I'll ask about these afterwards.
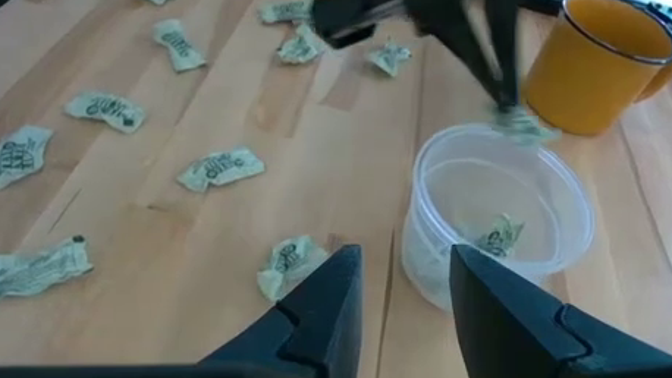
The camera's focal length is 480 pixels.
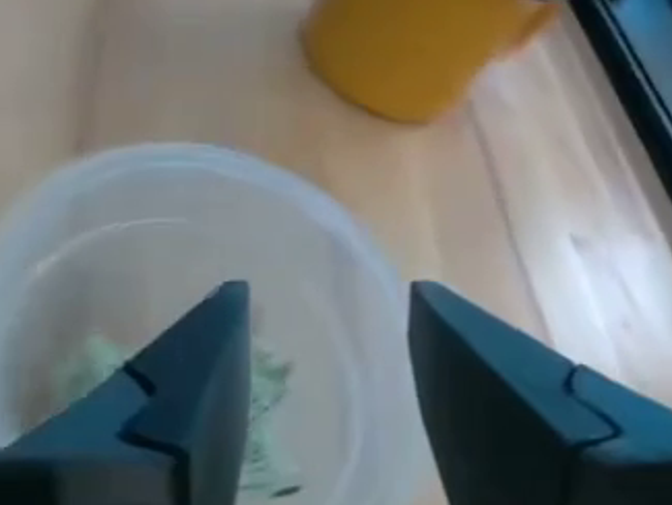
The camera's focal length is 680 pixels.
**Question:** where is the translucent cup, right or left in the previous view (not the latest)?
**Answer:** Right.

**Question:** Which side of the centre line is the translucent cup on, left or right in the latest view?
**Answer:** Left.

